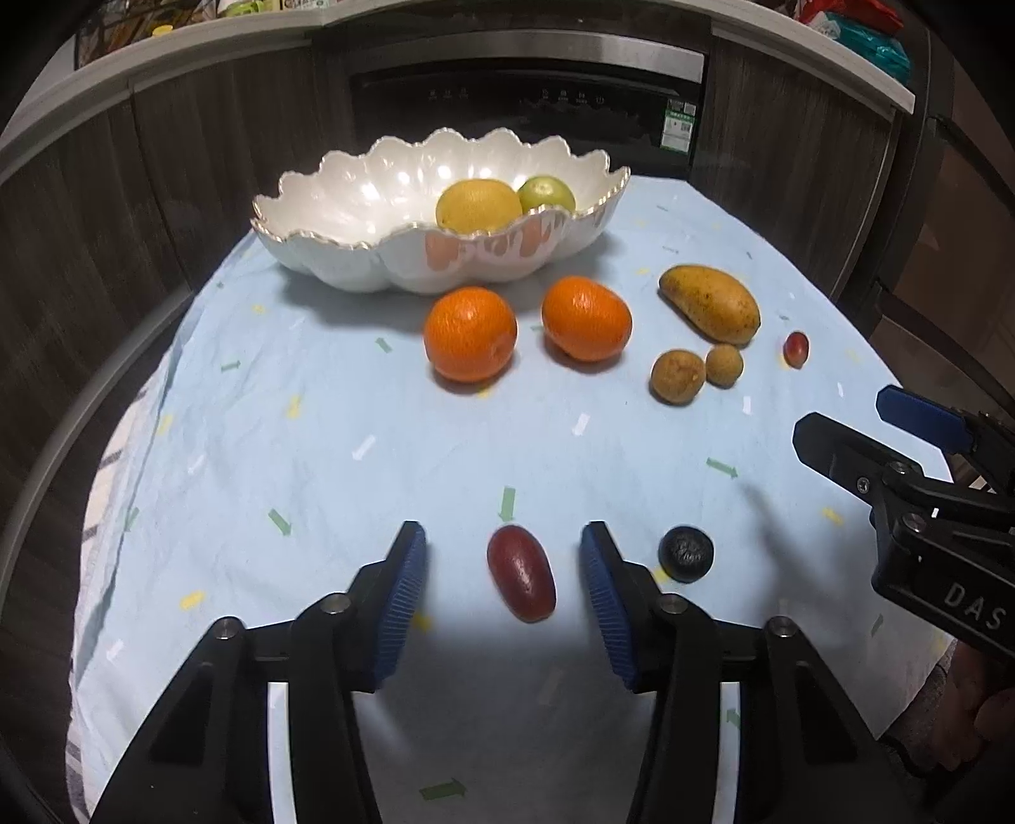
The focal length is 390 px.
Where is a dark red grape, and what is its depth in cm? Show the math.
Location: (519, 580)
Opposite edges: (493, 584), (549, 562)
Apparent size = √((549 - 493)² + (584 - 562)²) = 60 px
Actual size ≈ 1.9 cm
Depth = focal length · actual size / apparent size = 390 · 1.9 / 60 = 12.3 cm
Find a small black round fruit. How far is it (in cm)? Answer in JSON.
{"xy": [685, 555], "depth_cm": 12.3}
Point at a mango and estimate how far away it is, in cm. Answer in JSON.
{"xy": [710, 304], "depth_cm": 19.6}
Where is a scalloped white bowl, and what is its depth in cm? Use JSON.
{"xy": [329, 215], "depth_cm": 27.7}
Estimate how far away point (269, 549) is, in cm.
12.9
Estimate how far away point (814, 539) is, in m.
0.13
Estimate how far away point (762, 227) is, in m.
0.45
